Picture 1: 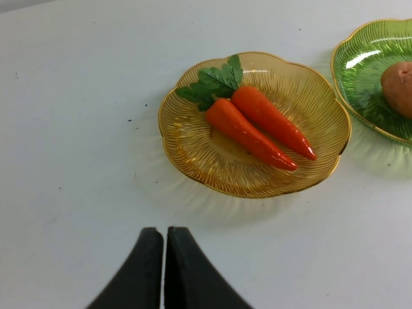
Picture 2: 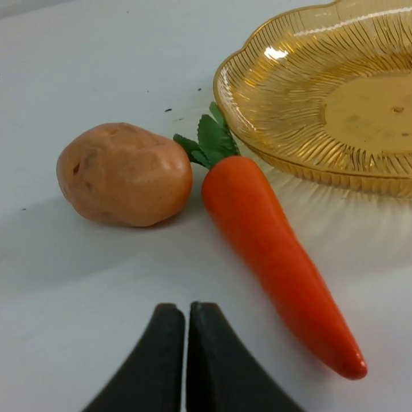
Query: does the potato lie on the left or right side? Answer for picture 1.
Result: Right.
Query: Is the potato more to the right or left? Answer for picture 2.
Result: Left.
